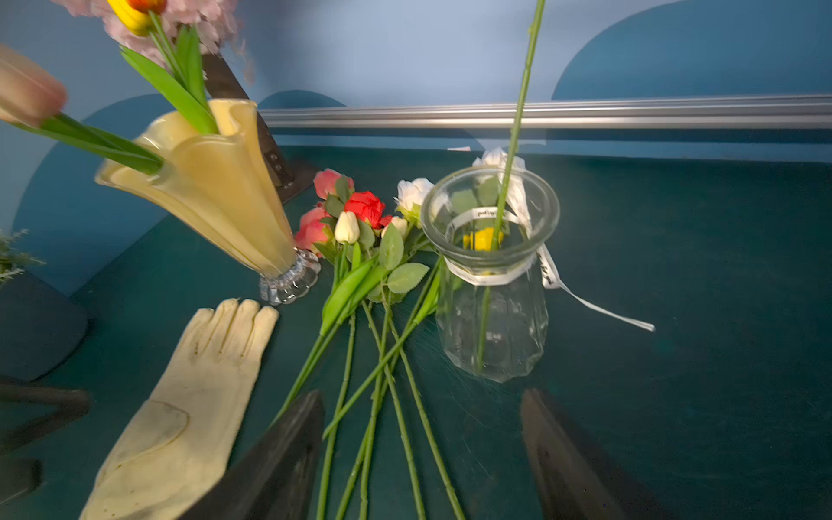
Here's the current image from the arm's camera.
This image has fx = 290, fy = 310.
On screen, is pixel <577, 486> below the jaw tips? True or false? True.
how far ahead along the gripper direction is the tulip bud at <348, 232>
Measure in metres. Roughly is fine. 0.32 metres.
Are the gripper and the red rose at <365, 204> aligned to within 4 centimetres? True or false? False.
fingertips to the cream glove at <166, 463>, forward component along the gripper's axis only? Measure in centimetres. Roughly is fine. 11 centimetres.
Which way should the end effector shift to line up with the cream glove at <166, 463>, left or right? Left.
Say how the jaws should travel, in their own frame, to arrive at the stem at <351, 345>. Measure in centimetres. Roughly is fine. 8 centimetres to the left, 17 centimetres down and 21 centimetres forward.
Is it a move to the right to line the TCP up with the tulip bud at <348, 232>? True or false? False.
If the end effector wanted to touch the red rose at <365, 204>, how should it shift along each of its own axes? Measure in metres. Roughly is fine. 0.08 metres to the left, 0.06 metres down and 0.38 metres forward.
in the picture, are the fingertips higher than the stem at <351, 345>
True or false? False.
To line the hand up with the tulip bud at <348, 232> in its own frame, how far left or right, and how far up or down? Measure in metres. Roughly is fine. 0.10 metres to the left and 0.08 metres down.
